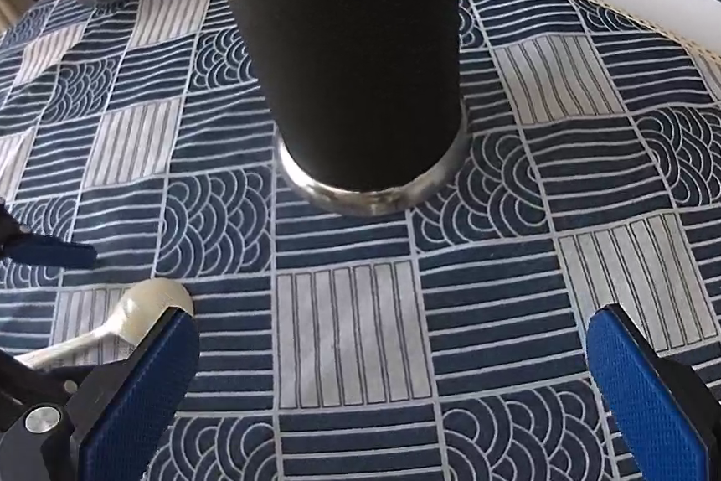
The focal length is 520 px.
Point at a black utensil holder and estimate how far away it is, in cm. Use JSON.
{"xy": [345, 33], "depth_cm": 19.3}
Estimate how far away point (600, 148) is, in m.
0.284
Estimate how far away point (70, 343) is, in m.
0.246
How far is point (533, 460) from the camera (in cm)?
19.3
